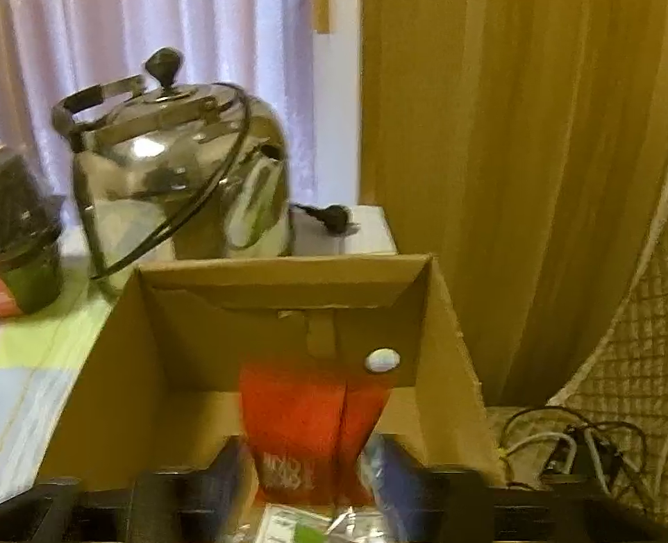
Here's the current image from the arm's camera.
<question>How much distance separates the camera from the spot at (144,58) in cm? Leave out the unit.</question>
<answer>135.1</answer>
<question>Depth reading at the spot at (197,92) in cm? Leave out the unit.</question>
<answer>46.9</answer>
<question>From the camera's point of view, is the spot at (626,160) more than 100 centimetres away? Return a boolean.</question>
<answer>False</answer>
